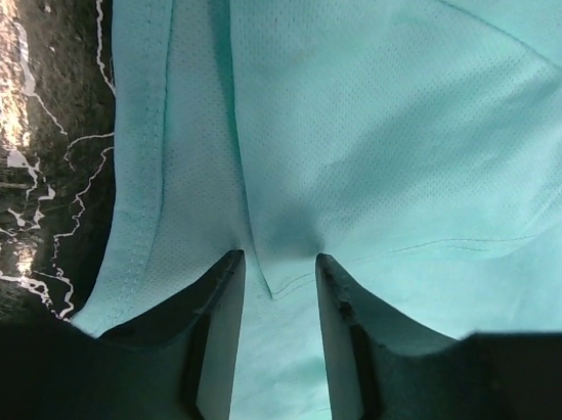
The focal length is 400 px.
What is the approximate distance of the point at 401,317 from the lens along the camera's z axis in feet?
0.284

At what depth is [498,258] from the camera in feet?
0.744

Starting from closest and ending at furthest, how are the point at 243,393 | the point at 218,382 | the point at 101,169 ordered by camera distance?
1. the point at 218,382
2. the point at 101,169
3. the point at 243,393

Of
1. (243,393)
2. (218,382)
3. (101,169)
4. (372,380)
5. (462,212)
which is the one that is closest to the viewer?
(372,380)

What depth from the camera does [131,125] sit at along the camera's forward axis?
11.3 cm

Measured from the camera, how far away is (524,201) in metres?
0.170

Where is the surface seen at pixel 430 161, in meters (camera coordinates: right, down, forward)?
(0.057, -0.018, 0.150)

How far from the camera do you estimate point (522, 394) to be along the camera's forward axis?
1.21 inches

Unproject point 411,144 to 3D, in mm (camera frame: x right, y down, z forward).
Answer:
(47, -24, 144)

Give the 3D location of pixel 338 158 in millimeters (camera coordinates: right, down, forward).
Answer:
(20, -18, 139)

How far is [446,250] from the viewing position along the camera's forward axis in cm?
19.4

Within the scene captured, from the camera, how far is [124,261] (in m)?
0.137

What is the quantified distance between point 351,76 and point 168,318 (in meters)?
0.087

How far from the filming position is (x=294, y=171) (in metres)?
0.135

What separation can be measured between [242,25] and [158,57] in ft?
0.077

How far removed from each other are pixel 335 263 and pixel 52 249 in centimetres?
9.5

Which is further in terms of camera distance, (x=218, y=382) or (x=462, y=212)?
(x=462, y=212)

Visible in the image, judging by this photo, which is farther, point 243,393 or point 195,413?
point 243,393

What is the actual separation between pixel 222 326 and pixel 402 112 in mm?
91

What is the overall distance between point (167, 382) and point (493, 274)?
0.755 feet

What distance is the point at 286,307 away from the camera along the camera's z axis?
18.3cm

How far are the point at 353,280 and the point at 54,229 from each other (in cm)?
9.7

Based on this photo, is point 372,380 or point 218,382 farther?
point 218,382
